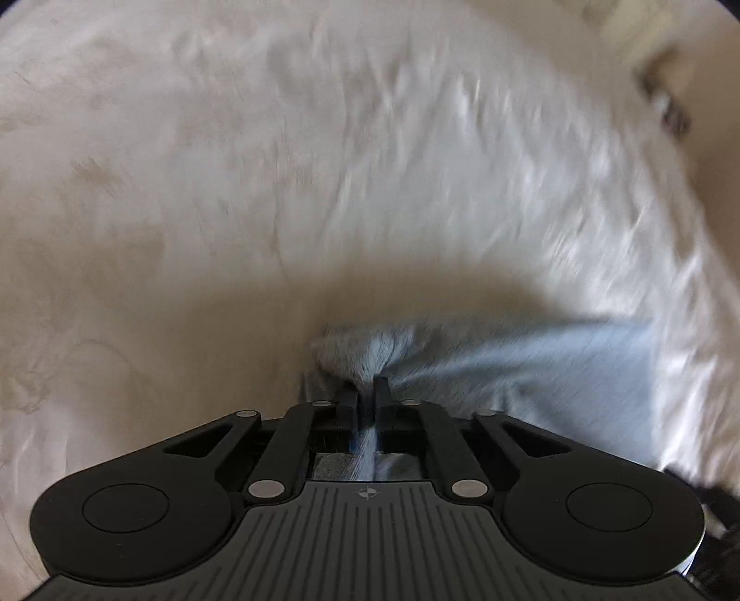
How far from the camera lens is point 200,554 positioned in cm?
4.2

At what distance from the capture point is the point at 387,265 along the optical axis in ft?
0.71

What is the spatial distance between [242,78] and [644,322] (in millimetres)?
481

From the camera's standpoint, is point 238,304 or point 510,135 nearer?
point 238,304

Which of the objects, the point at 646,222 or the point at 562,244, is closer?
the point at 562,244

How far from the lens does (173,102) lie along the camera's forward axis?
211 mm

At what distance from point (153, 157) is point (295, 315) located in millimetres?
156

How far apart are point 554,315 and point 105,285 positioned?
31.7 centimetres

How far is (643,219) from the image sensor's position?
383mm

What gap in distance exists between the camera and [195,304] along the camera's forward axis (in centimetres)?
17.3

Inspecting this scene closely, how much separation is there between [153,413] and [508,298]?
242mm

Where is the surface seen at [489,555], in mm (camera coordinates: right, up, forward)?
(20, -40, 43)

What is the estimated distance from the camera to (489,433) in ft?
0.26

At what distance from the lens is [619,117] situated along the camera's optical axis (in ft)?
1.75

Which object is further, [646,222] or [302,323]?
[646,222]

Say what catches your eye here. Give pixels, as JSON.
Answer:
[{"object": "pants", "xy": [508, 364]}]

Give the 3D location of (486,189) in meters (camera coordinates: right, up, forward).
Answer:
(0.103, 0.105, 0.272)

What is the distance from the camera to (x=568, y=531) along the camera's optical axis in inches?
1.72
